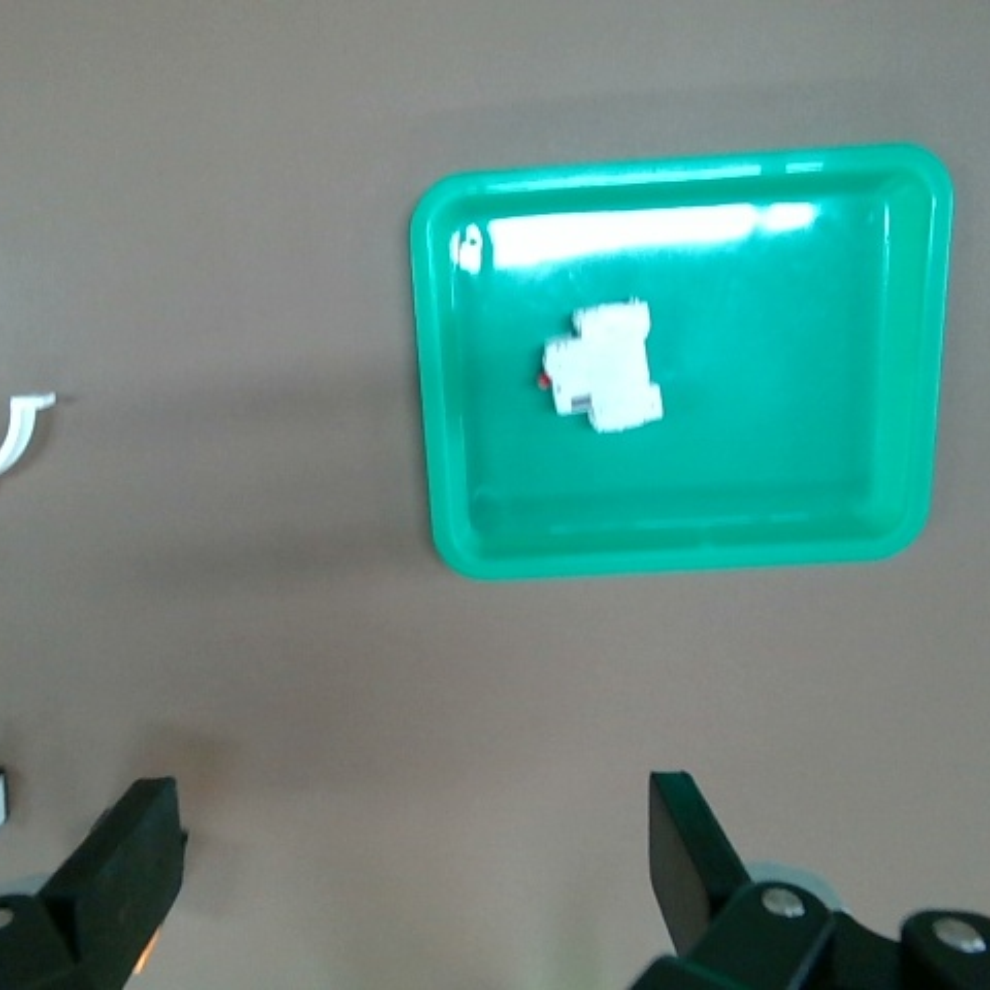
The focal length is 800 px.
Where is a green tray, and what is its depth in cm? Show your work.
Pixel: (788, 269)
Endpoints: (420, 378), (941, 348)
Size in the image = sqrt((941 - 420)**2 + (378 - 348)**2) = 522 px
Actual size ~ 33.5 cm
Depth = focal length * actual size / size in the image = 800 * 33.5 / 522 = 51.3 cm
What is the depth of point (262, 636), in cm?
59.3
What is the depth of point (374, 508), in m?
0.567
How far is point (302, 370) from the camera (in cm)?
54.5
